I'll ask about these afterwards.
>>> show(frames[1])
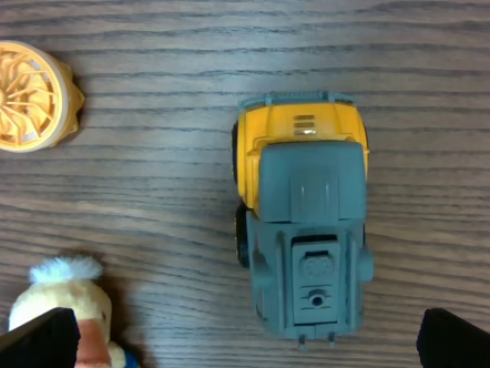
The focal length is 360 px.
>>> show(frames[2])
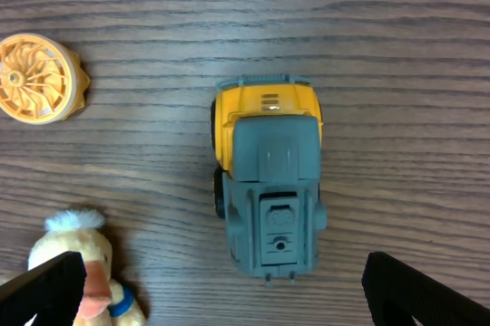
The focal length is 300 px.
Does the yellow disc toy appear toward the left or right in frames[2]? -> left
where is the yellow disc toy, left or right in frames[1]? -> left
